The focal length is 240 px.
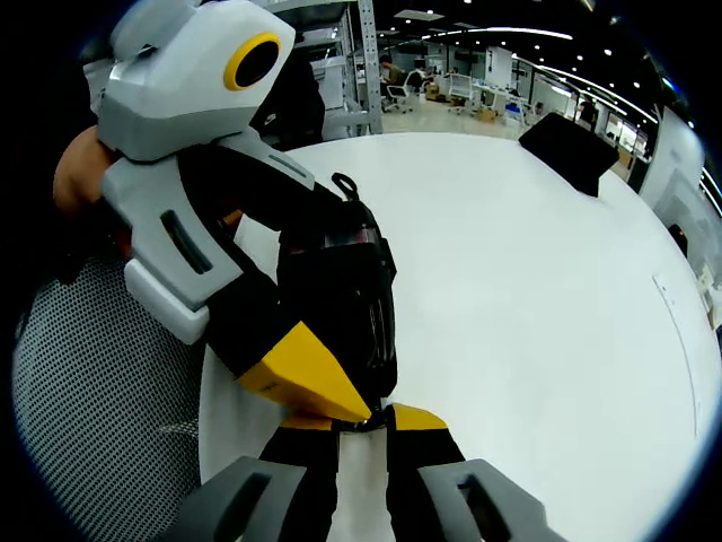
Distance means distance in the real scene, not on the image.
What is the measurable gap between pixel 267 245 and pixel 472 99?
430.4 cm

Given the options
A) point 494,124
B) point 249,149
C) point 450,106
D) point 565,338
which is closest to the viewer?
point 249,149

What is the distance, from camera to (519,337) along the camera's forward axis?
0.14m

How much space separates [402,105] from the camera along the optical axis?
2.83 meters

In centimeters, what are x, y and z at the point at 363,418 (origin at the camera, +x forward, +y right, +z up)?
(8.4, 0.0, -5.2)

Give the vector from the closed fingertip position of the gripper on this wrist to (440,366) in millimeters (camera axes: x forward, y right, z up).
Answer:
(11, 43, 13)

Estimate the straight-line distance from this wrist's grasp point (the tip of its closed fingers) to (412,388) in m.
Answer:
0.03

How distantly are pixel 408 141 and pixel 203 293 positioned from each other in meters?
0.43

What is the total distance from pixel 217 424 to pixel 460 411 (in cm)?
15.5

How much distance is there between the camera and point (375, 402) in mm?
113

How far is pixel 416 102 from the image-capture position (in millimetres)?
3098

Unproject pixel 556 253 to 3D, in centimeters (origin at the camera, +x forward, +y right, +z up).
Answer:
(18.7, 20.1, 3.4)

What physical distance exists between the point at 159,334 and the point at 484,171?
1.425ft

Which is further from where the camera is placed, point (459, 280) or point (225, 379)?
point (459, 280)

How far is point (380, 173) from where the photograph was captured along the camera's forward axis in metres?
0.29

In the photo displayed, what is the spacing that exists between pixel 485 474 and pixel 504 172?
38.8 cm

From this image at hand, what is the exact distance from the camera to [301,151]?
0.37m

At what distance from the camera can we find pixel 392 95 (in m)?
2.65

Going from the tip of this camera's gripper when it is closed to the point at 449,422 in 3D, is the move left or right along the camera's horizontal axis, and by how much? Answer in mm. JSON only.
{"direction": "right", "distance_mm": 45}

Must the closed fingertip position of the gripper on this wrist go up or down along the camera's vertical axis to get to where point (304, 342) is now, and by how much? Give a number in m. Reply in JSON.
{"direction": "up", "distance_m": 0.044}

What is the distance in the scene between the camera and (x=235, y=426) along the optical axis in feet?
0.39

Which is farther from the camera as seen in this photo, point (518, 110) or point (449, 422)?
point (518, 110)

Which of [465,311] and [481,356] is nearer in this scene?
[481,356]

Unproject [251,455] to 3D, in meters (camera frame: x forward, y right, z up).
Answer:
(0.107, -0.068, -0.103)

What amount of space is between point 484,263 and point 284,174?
0.17 metres

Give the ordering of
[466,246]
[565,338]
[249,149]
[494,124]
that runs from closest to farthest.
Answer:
[249,149] < [565,338] < [466,246] < [494,124]

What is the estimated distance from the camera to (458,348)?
0.466ft
